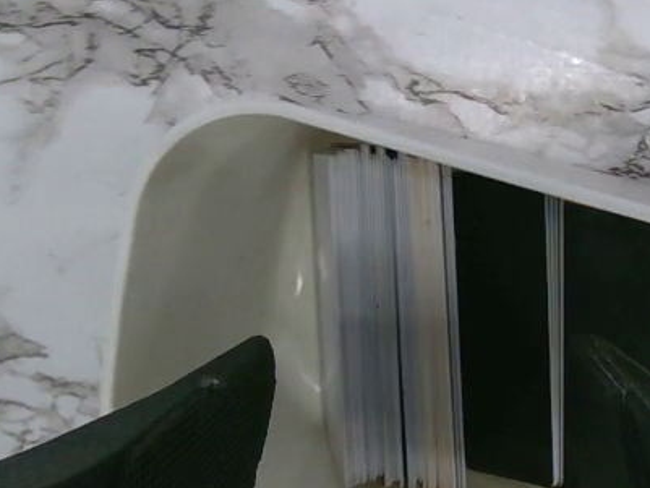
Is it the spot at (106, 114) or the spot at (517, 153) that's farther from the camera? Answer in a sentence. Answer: The farther one is the spot at (106, 114).
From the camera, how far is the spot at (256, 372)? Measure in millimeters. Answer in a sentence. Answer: I'd estimate 138 mm.
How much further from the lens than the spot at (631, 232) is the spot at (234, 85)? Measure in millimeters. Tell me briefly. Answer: Close to 49 mm.
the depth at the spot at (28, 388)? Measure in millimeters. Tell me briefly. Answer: 282 mm.
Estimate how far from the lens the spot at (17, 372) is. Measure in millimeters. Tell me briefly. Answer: Maybe 283 mm.
